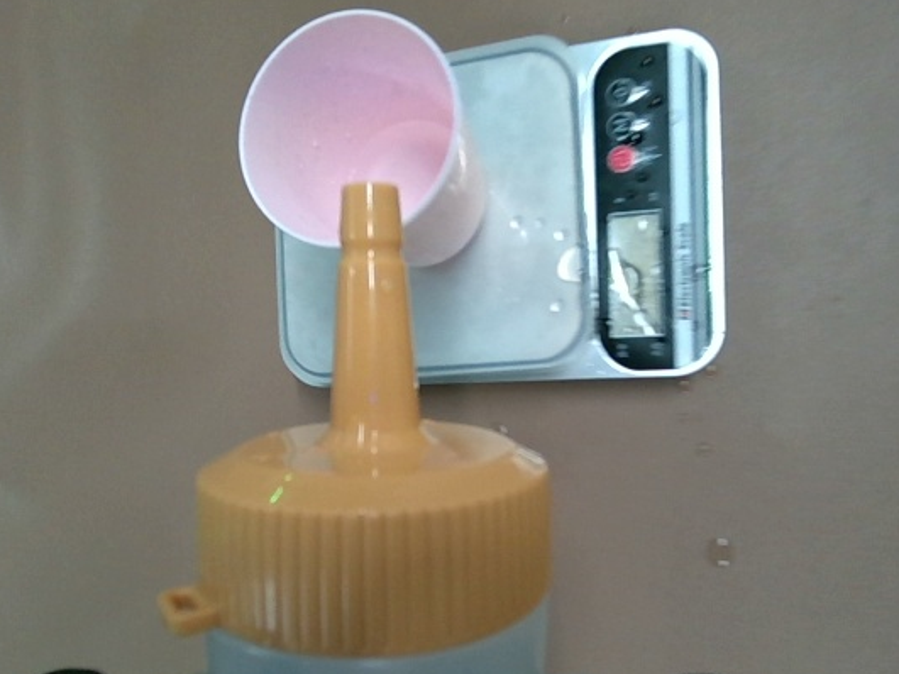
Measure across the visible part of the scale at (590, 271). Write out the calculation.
Physical size: about 14.3 cm
Opposite edges: (561, 40), (569, 379)
Size in the image = sqrt((569 - 561)^2 + (379 - 40)^2) = 339 px
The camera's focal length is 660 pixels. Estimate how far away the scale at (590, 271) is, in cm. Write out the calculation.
Distance from the camera = focal length * physical size / size in the image = 660 * 14.3 / 339 = 27.8 cm
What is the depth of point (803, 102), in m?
0.28
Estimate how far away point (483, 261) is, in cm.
28.3
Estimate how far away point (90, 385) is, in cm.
38.4
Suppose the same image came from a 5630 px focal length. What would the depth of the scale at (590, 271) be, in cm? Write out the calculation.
Distance from the camera = focal length * physical size / size in the image = 5630 * 14.3 / 339 = 237.5 cm
